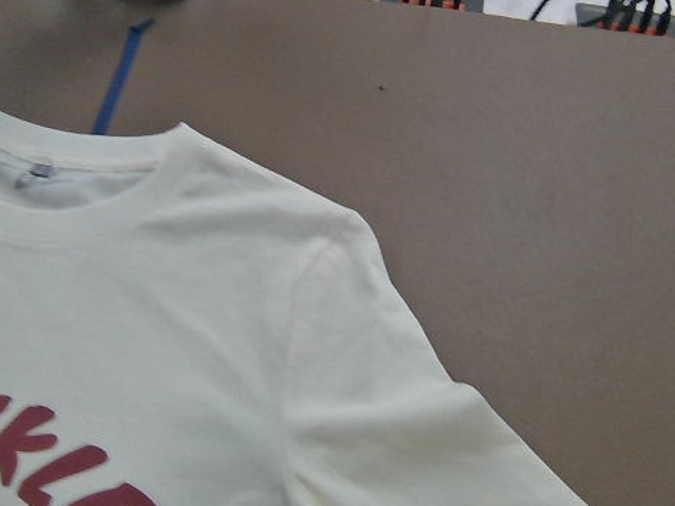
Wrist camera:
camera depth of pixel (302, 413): 37.5 cm
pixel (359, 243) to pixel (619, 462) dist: 18.9 cm
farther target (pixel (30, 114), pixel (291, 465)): pixel (30, 114)
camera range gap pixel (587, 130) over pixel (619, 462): 8.6 cm
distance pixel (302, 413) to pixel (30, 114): 28.4 cm
